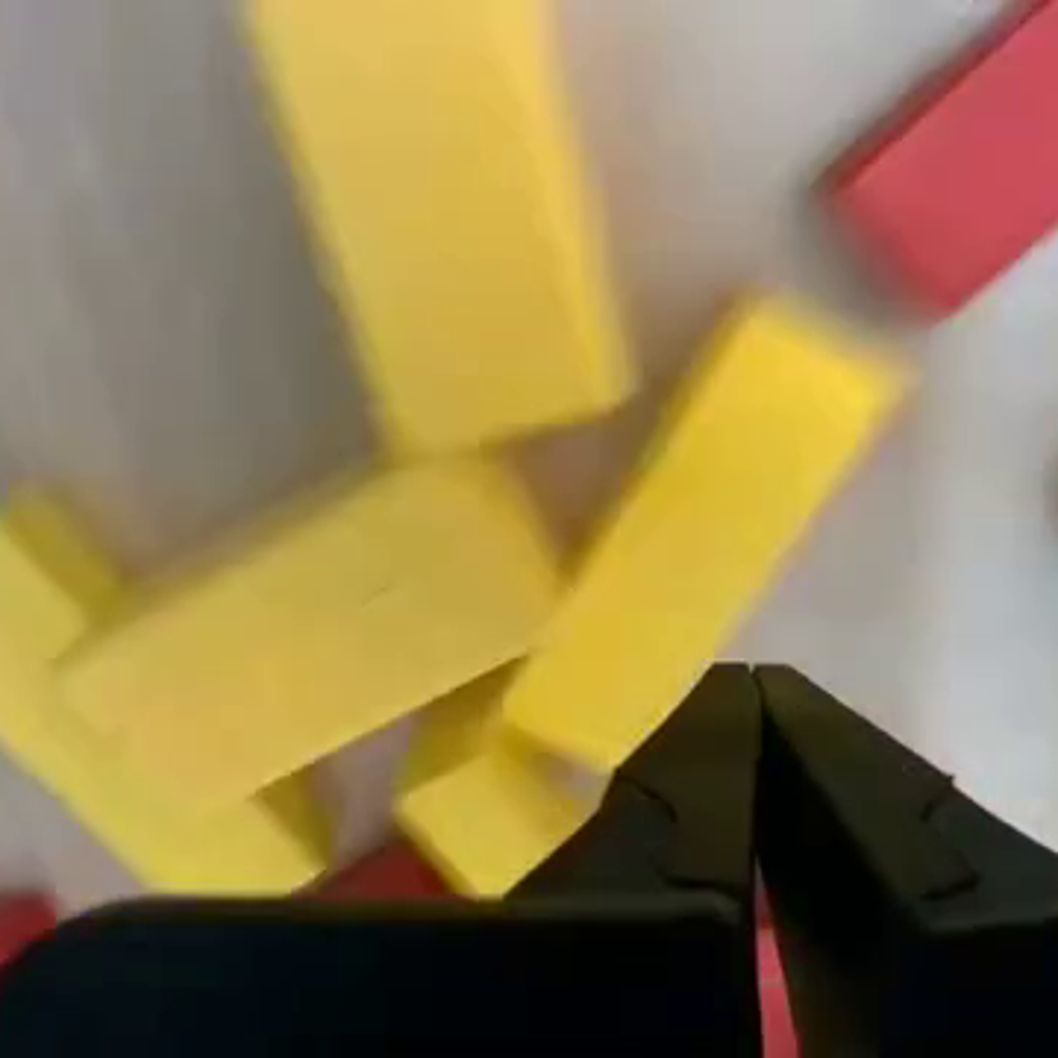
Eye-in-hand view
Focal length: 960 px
true width of the small yellow block near (789, 398): 0.025 m
the small yellow block near (789, 398) depth (from camera): 0.129 m
length (the small yellow block near (789, 398)): 0.074 m
